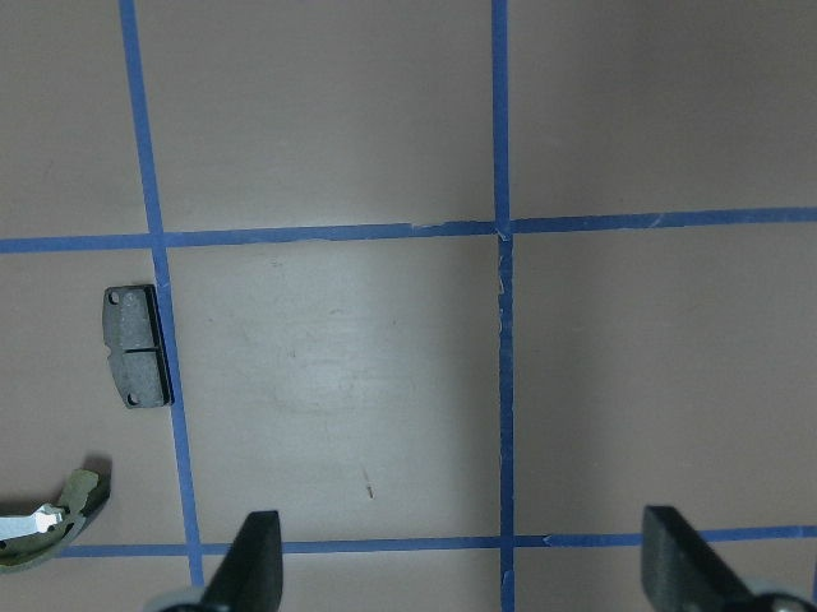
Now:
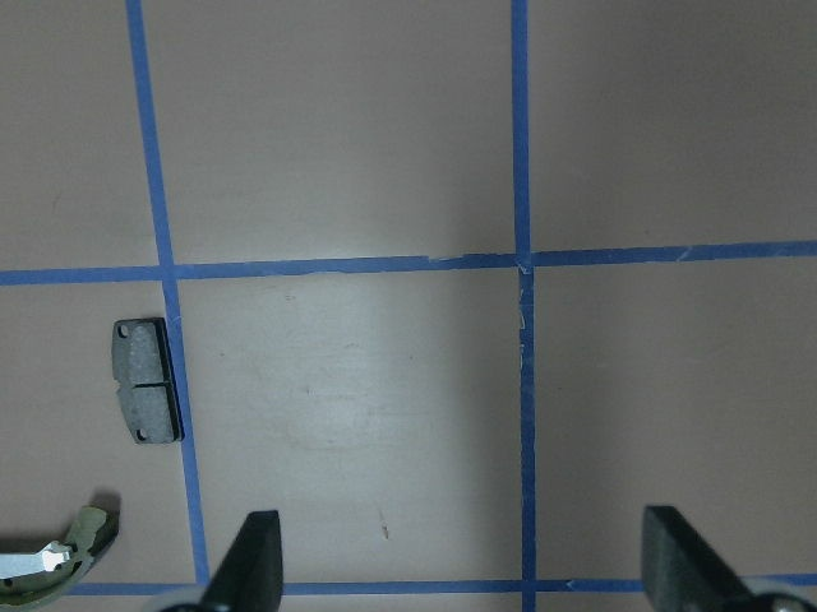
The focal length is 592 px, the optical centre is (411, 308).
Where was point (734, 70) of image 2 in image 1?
[703, 44]
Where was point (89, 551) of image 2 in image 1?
[82, 512]
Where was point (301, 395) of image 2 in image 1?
[288, 360]
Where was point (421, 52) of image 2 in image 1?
[403, 25]
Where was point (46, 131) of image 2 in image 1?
[36, 101]
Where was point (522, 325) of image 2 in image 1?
[501, 291]
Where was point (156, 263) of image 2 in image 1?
[146, 231]
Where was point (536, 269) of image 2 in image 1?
[515, 236]
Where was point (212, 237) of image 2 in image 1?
[200, 205]
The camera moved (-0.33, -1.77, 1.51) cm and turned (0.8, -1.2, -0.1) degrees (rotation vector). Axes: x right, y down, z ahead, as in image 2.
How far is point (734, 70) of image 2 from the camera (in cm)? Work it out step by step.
Same point in image 1: (703, 44)
Lens distortion: small
With the camera's turn undone = (703, 44) rotated by (-0.8, 1.2, 0.1) degrees = (717, 52)
Parallax in y = 52 − 70 = -18 px
Pixels from centre = 52 − 308 = -256 px
Depth = (focal length × move down − pixels from centre × move ahead) / parallax = (592 × (-1.77) − (-256) × 1.51) / (-18) = (-1047.84 − (-386.56)) / (-18) = -661.28 / (-18) = 36.7 cm
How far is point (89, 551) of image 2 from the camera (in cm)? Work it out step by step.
Same point in image 1: (82, 512)
Lens distortion: small
With the camera's turn undone = (82, 512) rotated by (-0.8, 1.2, 0.1) degrees = (96, 518)
Parallax in y = 518 − 551 = -33 px
Pixels from centre = 518 − 308 = 210 px
Depth = (focal length × move down − pixels from centre × move ahead) / parallax = (592 × (-1.77) − 210 × 1.51) / (-33) = (-1047.84 − 317.1) / (-33) = -1364.94 / (-33) = 41.4 cm
